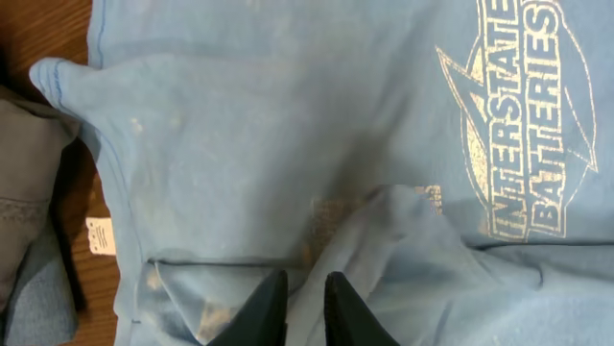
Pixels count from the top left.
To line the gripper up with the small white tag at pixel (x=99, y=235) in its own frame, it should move 14.7cm to the left and 6.3cm down.
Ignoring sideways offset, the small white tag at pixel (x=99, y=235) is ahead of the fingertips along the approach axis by 10.6cm.
